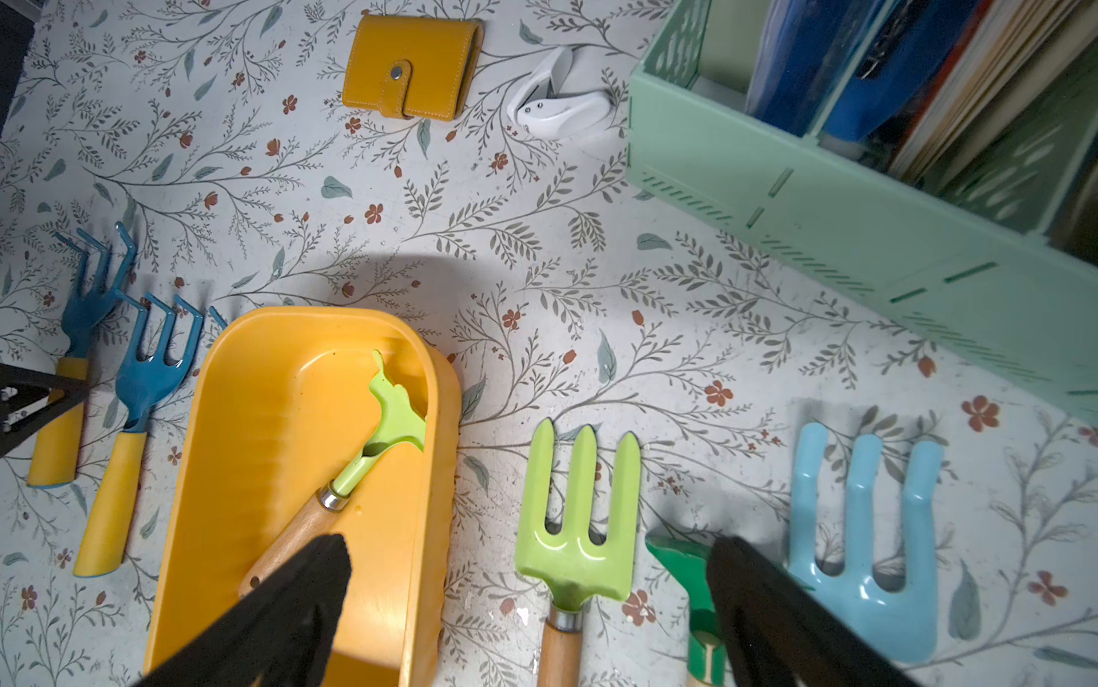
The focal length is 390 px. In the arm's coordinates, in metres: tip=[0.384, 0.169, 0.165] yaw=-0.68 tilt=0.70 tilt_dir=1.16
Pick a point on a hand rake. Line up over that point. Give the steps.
Hand rake: at (395, 417)
Going straight down, the gripper lands at: (589, 476)
Error right in the picture: about -0.135 m
Error up in the picture: about 0.033 m
Picture right, in the arm's axes = (cos(yaw), sin(yaw)) = (cos(-0.68), sin(-0.68)) = (0.778, -0.629)
Picture up, in the arm's axes = (-sin(yaw), cos(yaw)) = (0.629, 0.778)
Move = error right * picture right + error up * picture up = -0.135 * (0.778, -0.629) + 0.033 * (0.629, 0.778) = (-0.084, 0.111) m
New position = tip + move = (0.384, 0.169) + (-0.084, 0.111) = (0.300, 0.280) m
Distance to move = sqrt((-0.084)^2 + 0.111^2) = 0.139 m
Lined up to begin with (within 0.02 m)? 0.139 >= 0.02, so no
